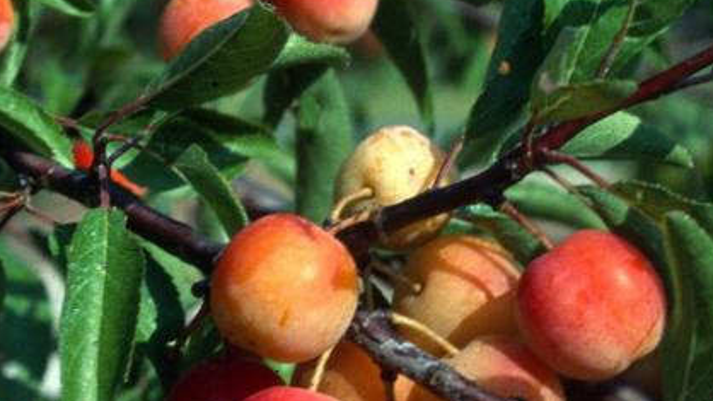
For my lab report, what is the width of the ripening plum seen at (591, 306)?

25 millimetres

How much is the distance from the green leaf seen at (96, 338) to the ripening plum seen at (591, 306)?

85 millimetres

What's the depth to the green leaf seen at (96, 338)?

402 millimetres

